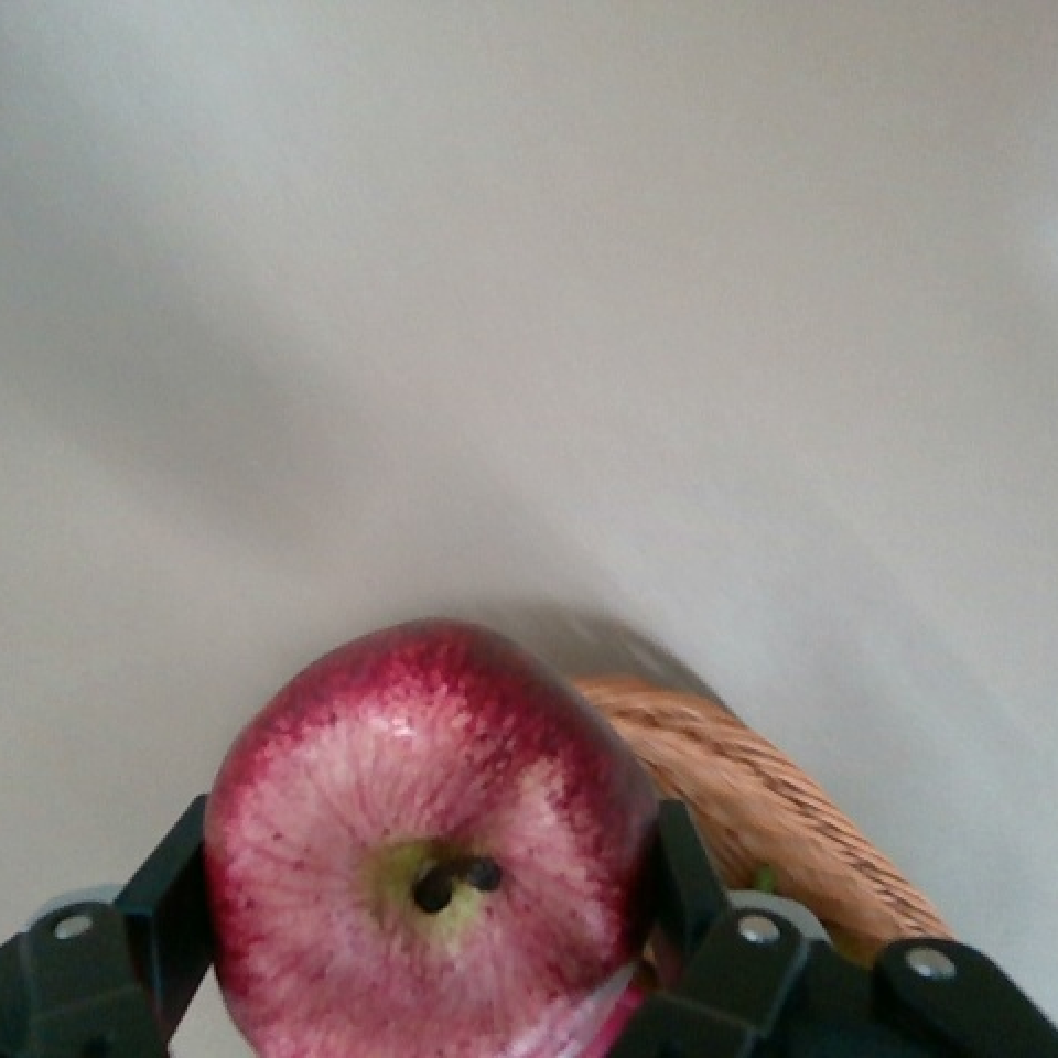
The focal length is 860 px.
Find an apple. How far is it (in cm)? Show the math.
Position in the image: (430, 821)
Edges: (206, 838), (651, 838)
Apparent size = 651 − 206 = 445 px
Real size ≈ 6.6 cm
Distance = focal length × real size ÷ apparent size = 860 × 6.6 ÷ 445 = 12.8 cm
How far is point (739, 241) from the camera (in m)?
0.346
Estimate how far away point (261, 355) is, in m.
0.337
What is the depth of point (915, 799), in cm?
39.9
